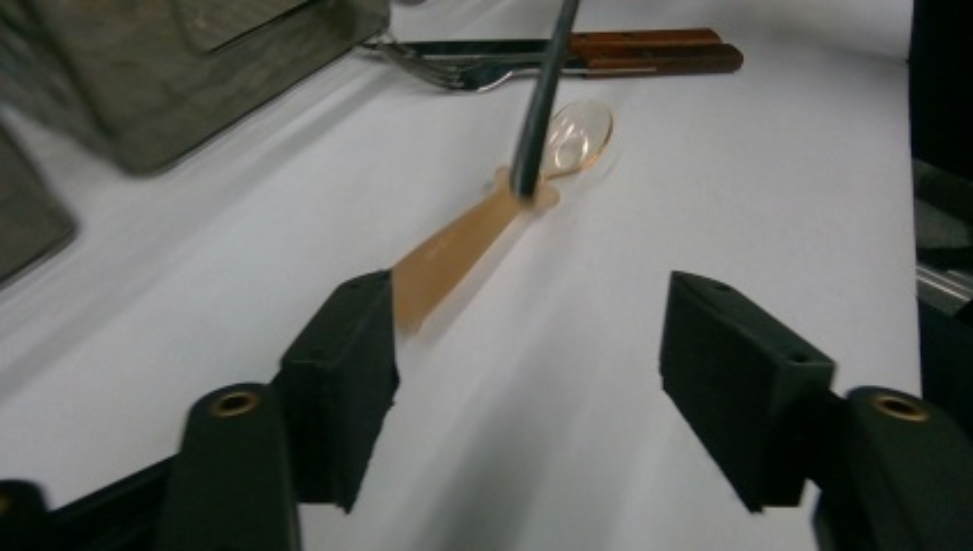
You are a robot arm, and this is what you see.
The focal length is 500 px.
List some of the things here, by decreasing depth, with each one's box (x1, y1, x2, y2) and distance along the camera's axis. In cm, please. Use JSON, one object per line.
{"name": "metal fork", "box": [374, 41, 539, 92], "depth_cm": 23.7}
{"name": "tan plastic spoon", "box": [392, 101, 613, 331], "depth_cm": 22.4}
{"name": "gray metal tray", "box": [0, 0, 390, 174], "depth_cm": 15.5}
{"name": "gray metal tray", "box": [0, 126, 73, 287], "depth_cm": 14.4}

